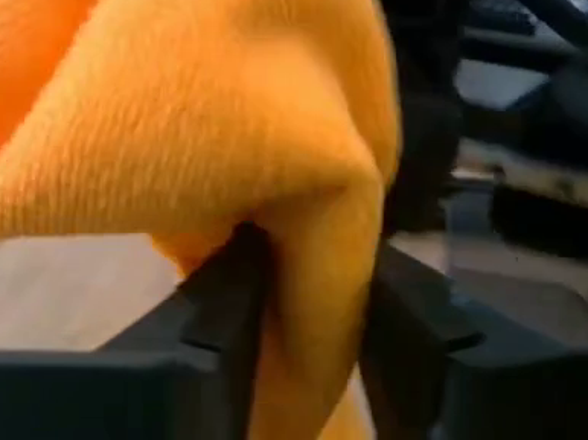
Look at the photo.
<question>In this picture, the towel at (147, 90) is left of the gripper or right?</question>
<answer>Left.</answer>
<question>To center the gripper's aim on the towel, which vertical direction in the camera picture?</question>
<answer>Up.</answer>
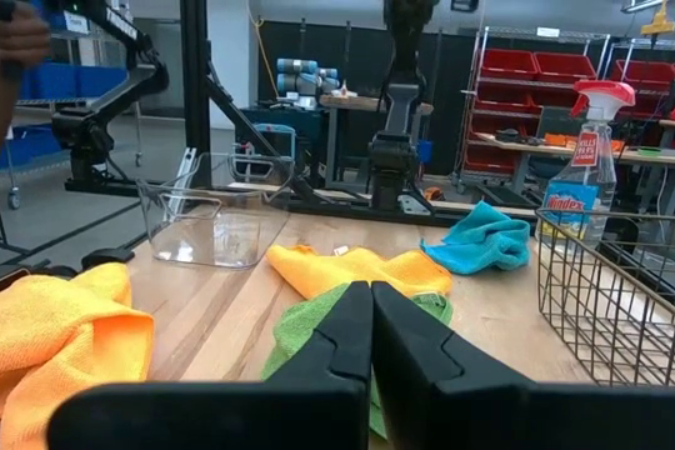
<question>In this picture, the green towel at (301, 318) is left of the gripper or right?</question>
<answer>Left.</answer>
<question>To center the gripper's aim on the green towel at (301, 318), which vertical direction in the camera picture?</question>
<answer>Down.</answer>
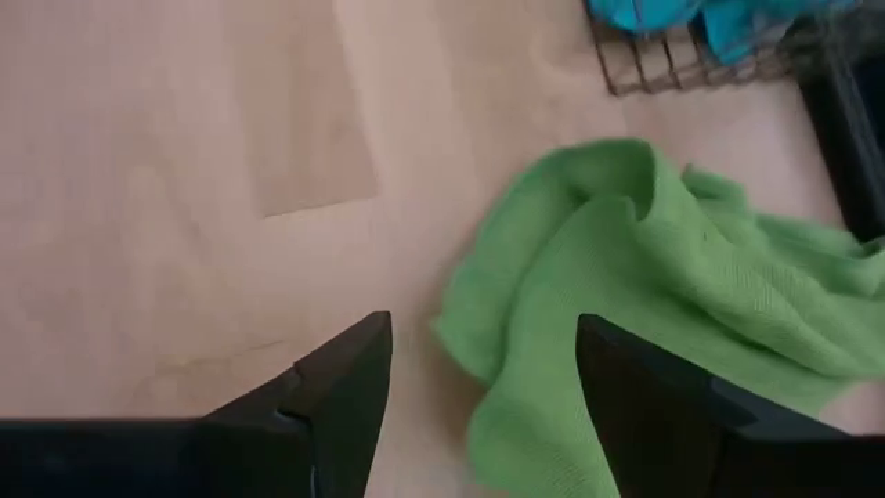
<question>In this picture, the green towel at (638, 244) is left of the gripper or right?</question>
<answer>Right.</answer>
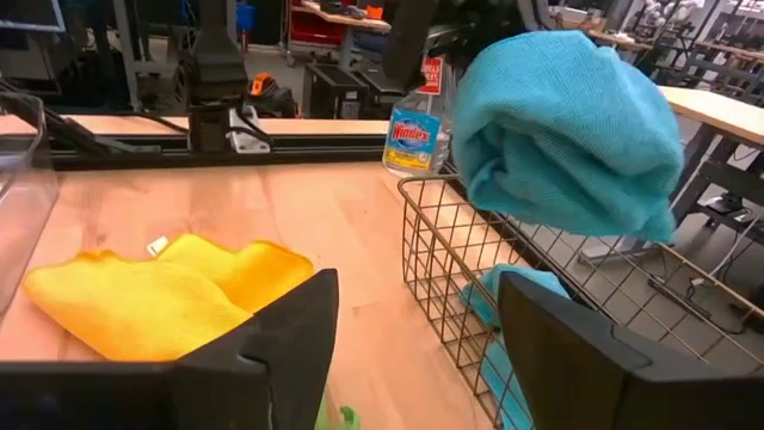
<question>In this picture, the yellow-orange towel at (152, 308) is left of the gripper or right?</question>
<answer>Left.</answer>
